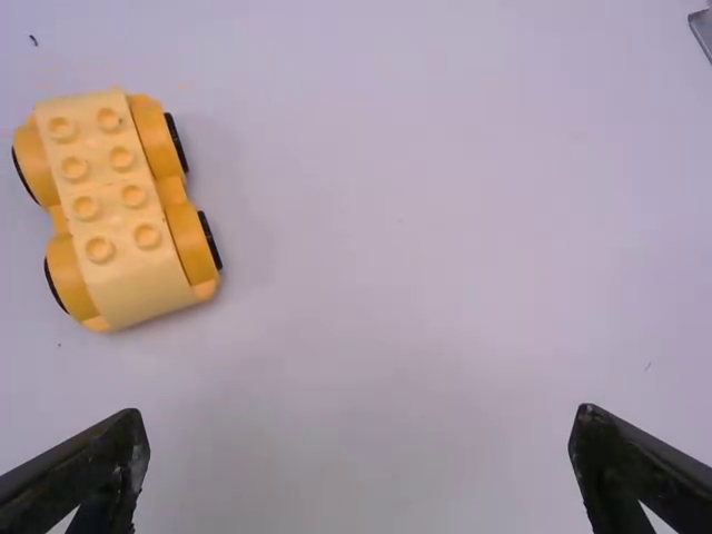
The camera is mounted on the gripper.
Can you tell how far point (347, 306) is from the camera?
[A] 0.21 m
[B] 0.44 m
A
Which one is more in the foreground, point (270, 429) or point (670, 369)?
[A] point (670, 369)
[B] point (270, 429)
B
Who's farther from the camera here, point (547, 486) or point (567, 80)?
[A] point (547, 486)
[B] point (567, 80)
B
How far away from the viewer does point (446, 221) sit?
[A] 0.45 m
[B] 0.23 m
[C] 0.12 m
B
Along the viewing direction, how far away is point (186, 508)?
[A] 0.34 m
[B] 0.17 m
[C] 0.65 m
B
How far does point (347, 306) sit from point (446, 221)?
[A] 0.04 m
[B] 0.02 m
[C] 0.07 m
C
